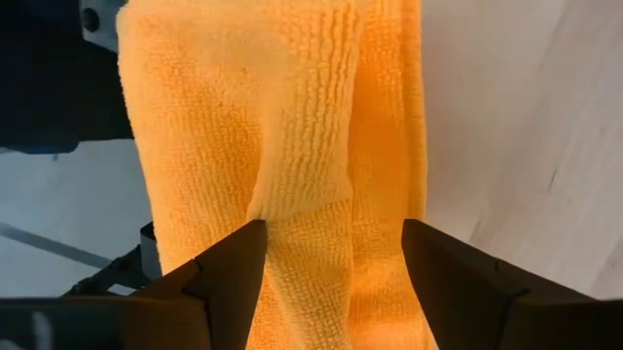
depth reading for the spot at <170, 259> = 4 in
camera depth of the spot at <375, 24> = 4 in
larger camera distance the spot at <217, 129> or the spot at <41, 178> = The spot at <41, 178>
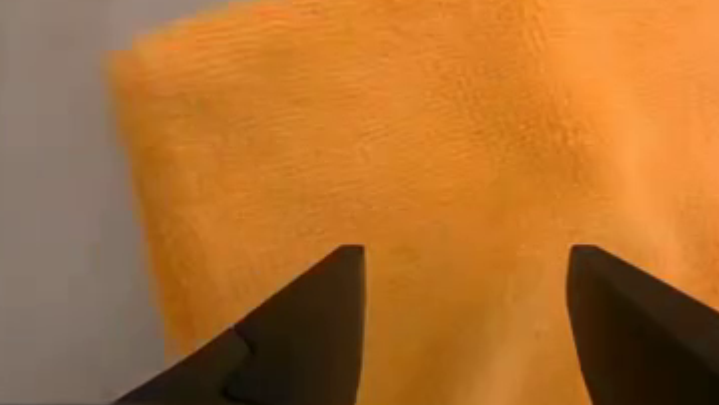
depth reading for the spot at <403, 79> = 5 in
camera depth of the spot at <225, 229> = 5 in
